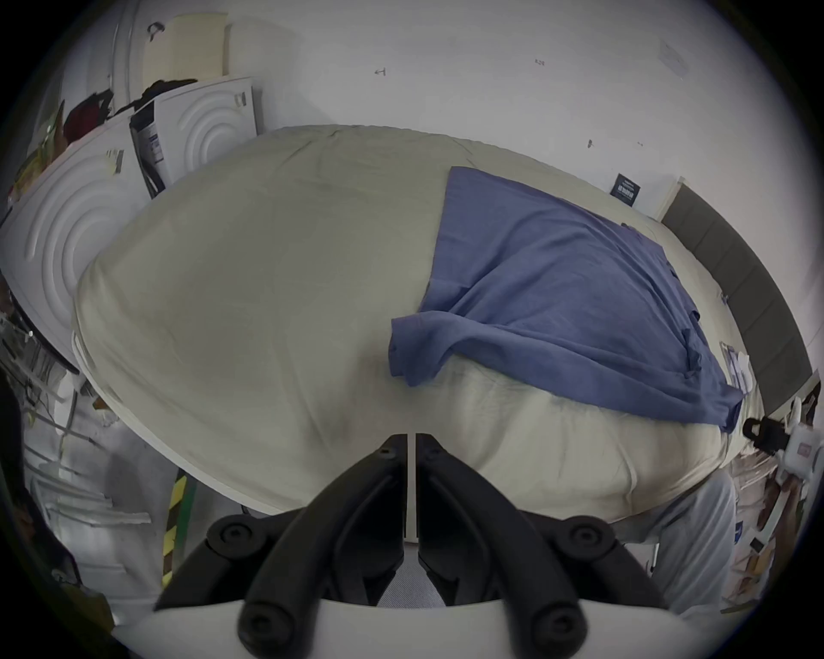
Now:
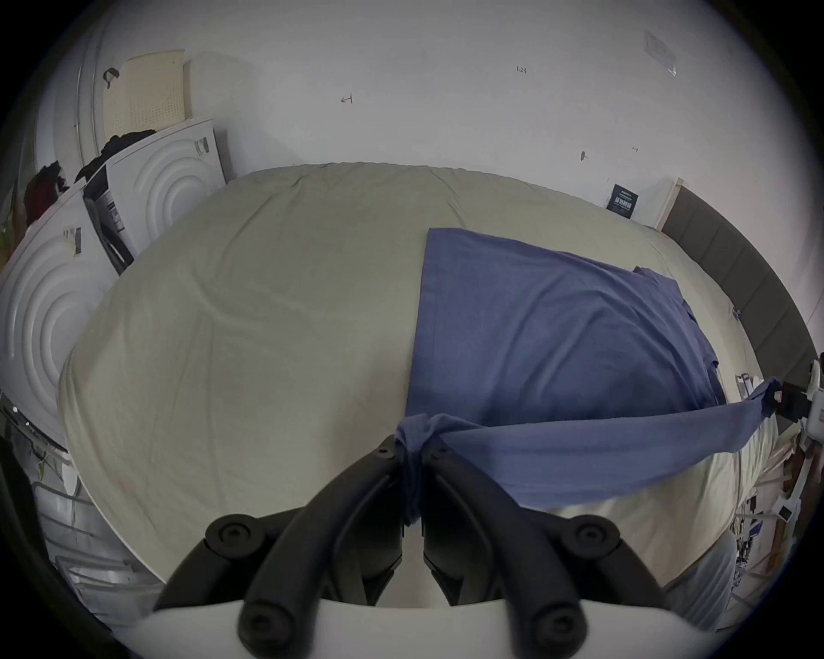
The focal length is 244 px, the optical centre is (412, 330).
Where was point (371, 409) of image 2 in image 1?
[412, 245]
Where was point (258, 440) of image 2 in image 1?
[315, 260]
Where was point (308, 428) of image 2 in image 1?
[361, 252]
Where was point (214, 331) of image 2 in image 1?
[275, 207]
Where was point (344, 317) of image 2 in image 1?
[390, 201]
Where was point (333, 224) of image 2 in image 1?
[373, 157]
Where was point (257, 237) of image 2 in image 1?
[306, 161]
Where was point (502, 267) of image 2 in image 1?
[509, 196]
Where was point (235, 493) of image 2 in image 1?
[283, 297]
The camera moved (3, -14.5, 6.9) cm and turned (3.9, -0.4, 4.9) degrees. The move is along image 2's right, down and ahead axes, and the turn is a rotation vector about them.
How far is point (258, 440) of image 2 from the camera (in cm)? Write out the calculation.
Match in image 1: (315, 260)
Lens distortion: too large to triangulate
Depth by eye ≈ 17.2 cm
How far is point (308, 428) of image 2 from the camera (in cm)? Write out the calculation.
Match in image 1: (361, 252)
Lens distortion: too large to triangulate
Depth by eye ≈ 18.5 cm
